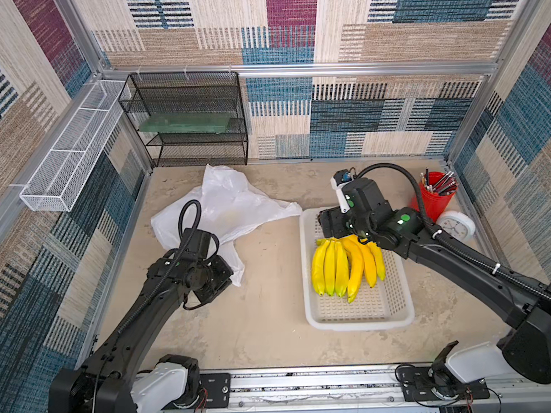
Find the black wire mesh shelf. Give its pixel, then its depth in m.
(185, 118), 1.077 m
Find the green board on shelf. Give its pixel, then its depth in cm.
(210, 123), 108.9 cm
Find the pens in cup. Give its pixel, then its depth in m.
(448, 184), 0.965 m
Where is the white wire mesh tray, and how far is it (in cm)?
(83, 152), 72.1 cm
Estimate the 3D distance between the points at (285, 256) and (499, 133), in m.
0.772
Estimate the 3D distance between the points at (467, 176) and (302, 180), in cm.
61.7
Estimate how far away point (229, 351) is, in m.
0.808
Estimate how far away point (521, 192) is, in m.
0.909
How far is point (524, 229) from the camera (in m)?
0.904
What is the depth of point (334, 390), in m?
0.761
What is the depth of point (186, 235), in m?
0.663
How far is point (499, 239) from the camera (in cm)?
100.9
